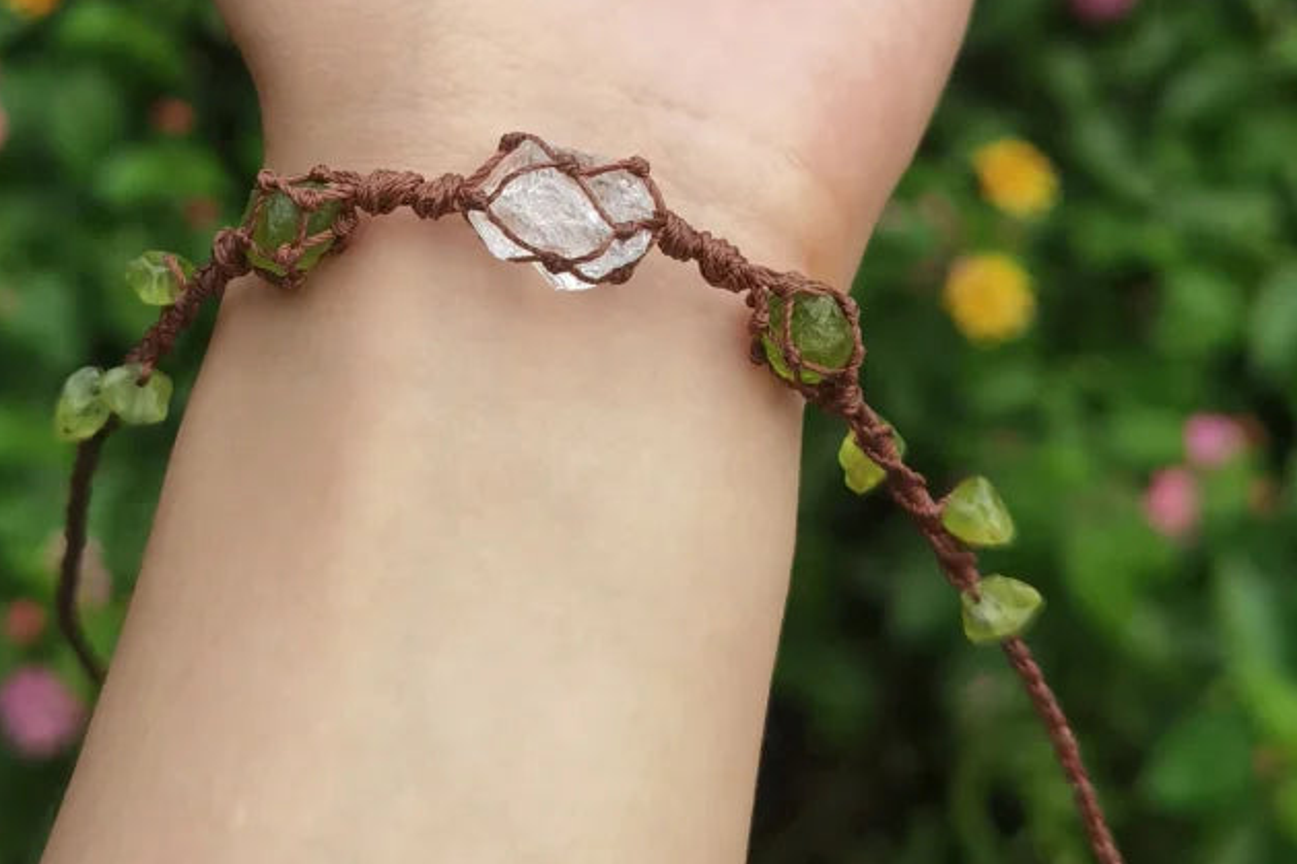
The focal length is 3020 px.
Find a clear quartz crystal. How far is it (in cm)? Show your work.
Pixel: (568, 217)
Edges: (473, 211), (652, 231)
Span in pixels = √((652 - 473)² + (231 - 211)²) = 180 px
Real span ≈ 1.7 cm
Depth = focal length · real span / span in pixels = 3020 · 1.7 / 180 = 28.5 cm
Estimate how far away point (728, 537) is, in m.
0.285
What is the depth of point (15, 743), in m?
0.387
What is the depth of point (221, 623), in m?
0.276
